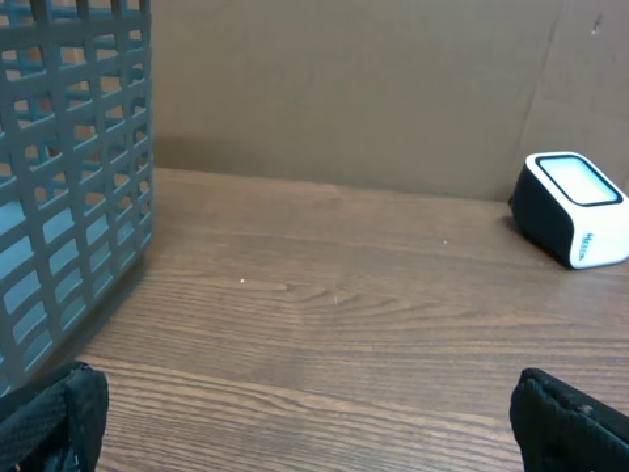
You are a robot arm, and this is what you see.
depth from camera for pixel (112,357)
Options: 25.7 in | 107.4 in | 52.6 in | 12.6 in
12.6 in
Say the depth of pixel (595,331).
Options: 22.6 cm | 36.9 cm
36.9 cm
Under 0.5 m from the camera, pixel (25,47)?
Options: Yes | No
Yes
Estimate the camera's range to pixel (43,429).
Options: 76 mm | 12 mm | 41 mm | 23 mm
76 mm
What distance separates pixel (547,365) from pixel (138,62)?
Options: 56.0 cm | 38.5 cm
38.5 cm
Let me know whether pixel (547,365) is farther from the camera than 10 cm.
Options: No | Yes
Yes
